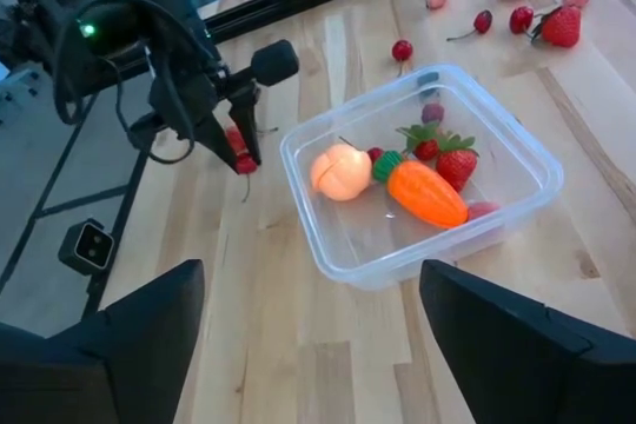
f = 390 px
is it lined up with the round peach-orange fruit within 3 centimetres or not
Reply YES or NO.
NO
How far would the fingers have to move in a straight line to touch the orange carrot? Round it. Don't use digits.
twenty-two centimetres
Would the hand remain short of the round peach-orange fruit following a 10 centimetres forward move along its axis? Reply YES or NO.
YES
